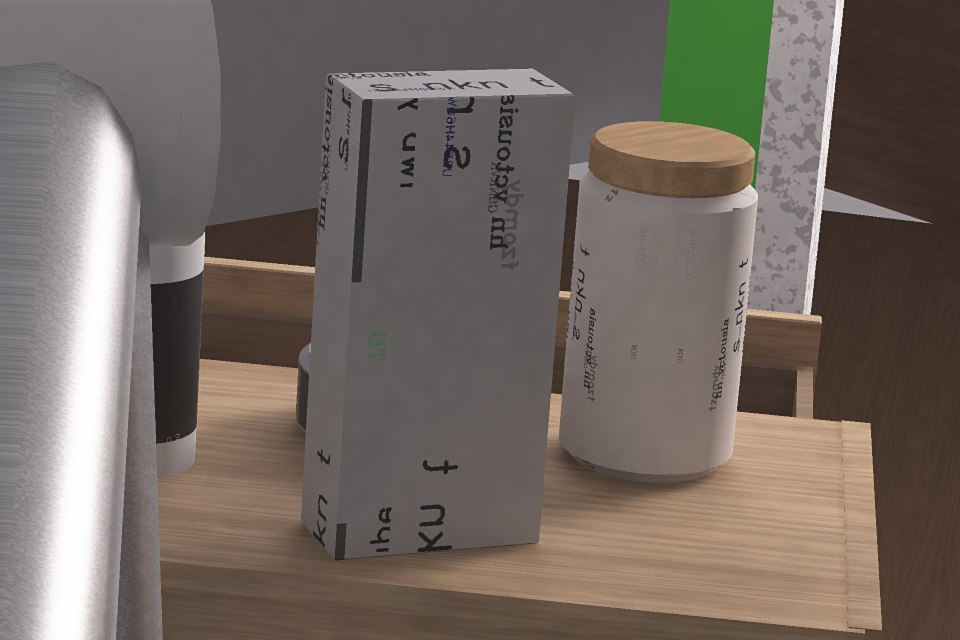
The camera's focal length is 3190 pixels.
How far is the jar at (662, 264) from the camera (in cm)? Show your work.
True size ≈ 14.9 cm
Edges: (644, 481), (674, 123)
Apparent size = √((674 - 644)² + (481 - 123)²) = 359 px
Depth = focal length × true size / apparent size = 3190 × 14.9 / 359 = 132.4 cm
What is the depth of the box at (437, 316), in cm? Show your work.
True size ≈ 18.5 cm
Edges: (424, 552), (451, 71)
Apparent size = √((451 - 424)² + (552 - 71)²) = 482 px
Depth = focal length × true size / apparent size = 3190 × 18.5 / 482 = 122.4 cm
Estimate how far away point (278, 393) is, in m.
1.386
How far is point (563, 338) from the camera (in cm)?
160.4
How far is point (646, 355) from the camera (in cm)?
129.1
